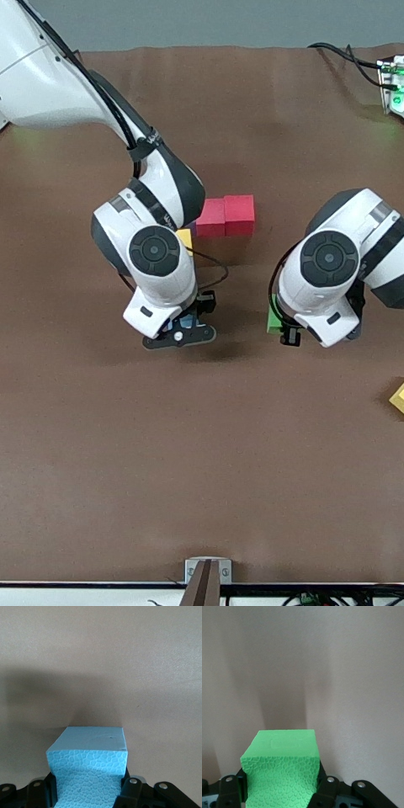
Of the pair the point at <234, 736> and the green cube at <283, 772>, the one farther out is the point at <234, 736>.
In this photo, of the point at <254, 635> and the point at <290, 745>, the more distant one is the point at <254, 635>.
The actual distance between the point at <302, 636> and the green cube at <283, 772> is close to 17.9 cm.
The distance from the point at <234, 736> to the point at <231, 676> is 9.6 cm.
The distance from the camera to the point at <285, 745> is 13.5 cm.
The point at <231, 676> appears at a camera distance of 24.2 cm.
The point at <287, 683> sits 23.6 cm from the camera.
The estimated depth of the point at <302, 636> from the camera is 22.4 cm.
